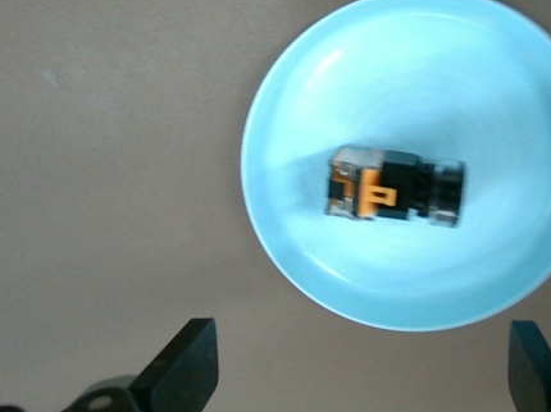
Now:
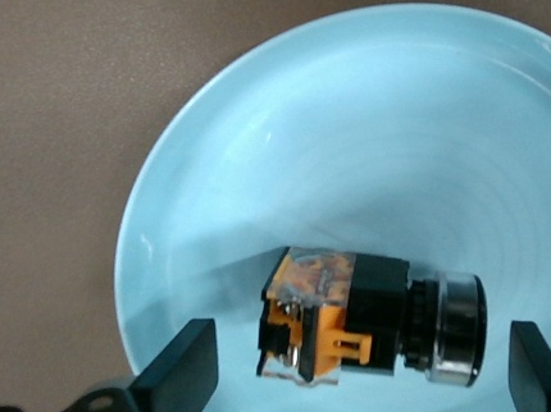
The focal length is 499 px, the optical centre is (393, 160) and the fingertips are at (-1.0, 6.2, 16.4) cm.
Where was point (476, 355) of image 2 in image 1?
[457, 205]
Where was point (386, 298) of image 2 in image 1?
[405, 167]
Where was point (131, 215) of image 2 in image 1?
[252, 120]
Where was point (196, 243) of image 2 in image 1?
[287, 141]
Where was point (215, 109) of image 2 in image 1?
[301, 55]
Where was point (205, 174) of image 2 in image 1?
[293, 97]
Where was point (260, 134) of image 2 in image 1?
[327, 72]
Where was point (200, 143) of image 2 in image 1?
[290, 78]
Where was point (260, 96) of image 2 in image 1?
[328, 48]
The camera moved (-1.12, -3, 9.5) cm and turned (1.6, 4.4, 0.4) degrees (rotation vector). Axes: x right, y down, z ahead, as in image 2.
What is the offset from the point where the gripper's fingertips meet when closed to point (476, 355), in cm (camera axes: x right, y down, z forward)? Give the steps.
In image 1: (457, 205)
Lens distortion: small
Without the rotation = (457, 205) rotated by (-1.6, -4.4, -0.4) degrees = (419, 218)
Shift in y = 218 - 355 = -137 px
Pixels from centre = 218 - 160 = 58 px
Depth = (focal length · move down - pixels from centre · move ahead) / shift = (499 · (-3) - 58 · 9.5) / (-137) = (-1497 - 551) / (-137) = -2048 / (-137) = 14.9 cm
Right of the camera = (x - centre x) · depth / focal length = (476 - 393) · 14.9 / 499 = 2.5 cm
Down from the camera = (y - centre y) · depth / focal length = (355 - 160) · 14.9 / 499 = 5.8 cm
Offset = (right, down, depth) - fingertips = (2.5, 5.8, 14.9) - (-1.0, 6.2, 16.4) = (3.5, -0.4, -1.5) cm
If I closed now, would that point be between the fingertips? maybe
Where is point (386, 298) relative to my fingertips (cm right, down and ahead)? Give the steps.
In image 1: (405, 167)
Lens distortion: small
Without the rotation = (405, 167) rotated by (-1.6, -4.4, -0.4) degrees = (367, 181)
Shift in y = 181 - 298 = -117 px
Pixels from centre = 181 - 160 = 21 px
Depth = (focal length · move down - pixels from centre · move ahead) / shift = (499 · (-3) - 21 · 9.5) / (-117) = (-1497 - 199.5) / (-117) = -1696.5 / (-117) = 14.5 cm
Right of the camera = (x - centre x) · depth / focal length = (386 - 393) · 14.5 / 499 = -0.2 cm
Down from the camera = (y - centre y) · depth / focal length = (298 - 160) · 14.5 / 499 = 4.0 cm
Offset = (right, down, depth) - fingertips = (-0.2, 4.0, 14.5) - (-1.0, 6.2, 16.4) = (0.8, -2.2, -1.9) cm
If I closed now, would that point be between the fingertips? no
